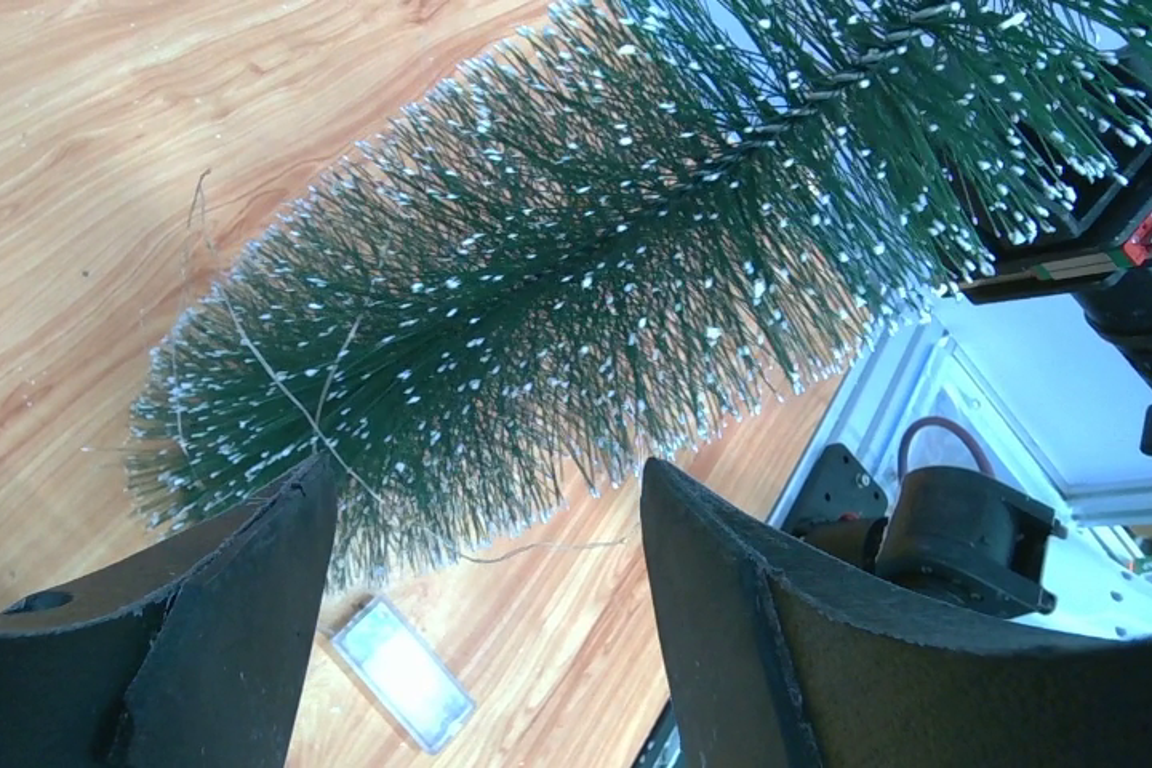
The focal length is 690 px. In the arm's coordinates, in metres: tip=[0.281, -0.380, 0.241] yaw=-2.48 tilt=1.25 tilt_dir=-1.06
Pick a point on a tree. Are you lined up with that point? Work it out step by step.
Tree: at (652, 215)
Going straight down, the gripper lands at: (414, 503)
Offset right in the image ≈ 0.019 m
Offset up in the image ≈ 0.047 m
Image right, in the arm's axes = (cos(yaw), sin(yaw)) = (cos(-2.48), sin(-2.48)) = (-0.789, -0.614)
Image up, in the arm's axes = (-sin(yaw), cos(yaw)) = (0.614, -0.789)
Move = offset right · image right + offset up · image up = 0.019 · (-0.789, -0.614) + 0.047 · (0.614, -0.789) = (0.014, -0.049) m
New position = tip + move = (0.281, -0.380) + (0.014, -0.049) = (0.295, -0.429) m
Distance to move = √(0.014² + (-0.049)²) = 0.051 m
Lined up (within 0.02 m)? 0.051 ≥ 0.02, so no
